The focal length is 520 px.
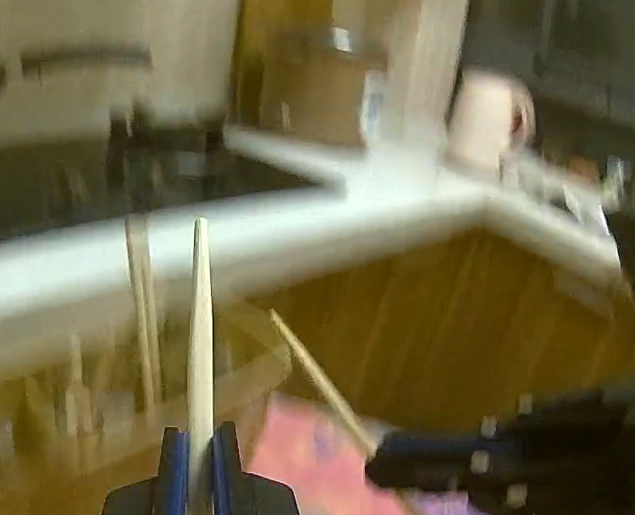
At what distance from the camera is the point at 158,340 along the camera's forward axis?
28.5 centimetres

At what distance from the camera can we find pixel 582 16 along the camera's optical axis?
1.385m

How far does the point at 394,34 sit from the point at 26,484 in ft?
4.911

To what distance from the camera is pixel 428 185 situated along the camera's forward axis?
0.961 metres

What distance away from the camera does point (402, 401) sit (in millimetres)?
1181

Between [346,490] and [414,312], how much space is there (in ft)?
2.070

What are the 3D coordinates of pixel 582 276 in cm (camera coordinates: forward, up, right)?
(92.8, -2.2, 52.4)

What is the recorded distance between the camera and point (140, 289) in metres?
0.273

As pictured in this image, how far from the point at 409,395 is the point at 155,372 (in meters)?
1.016

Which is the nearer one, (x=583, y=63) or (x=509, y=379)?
(x=509, y=379)

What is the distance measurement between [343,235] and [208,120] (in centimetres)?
27.9

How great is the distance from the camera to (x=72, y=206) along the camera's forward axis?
0.498 metres

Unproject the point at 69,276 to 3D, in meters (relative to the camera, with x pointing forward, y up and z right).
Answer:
(0.375, -0.012, -0.193)

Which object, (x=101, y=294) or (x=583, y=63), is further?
(x=583, y=63)

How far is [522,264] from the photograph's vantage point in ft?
3.301

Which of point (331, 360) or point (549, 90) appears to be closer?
point (331, 360)

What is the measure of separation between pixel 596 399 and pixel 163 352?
0.231m

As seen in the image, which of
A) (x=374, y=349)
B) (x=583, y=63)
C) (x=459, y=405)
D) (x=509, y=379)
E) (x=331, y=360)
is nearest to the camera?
(x=331, y=360)

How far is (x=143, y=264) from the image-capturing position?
0.274 meters

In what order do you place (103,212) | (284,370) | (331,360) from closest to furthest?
(284,370) < (103,212) < (331,360)

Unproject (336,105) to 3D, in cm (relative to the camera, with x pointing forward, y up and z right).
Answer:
(100.0, 30.0, 4.6)

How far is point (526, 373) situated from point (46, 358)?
1.017 m

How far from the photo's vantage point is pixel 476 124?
118.2 cm
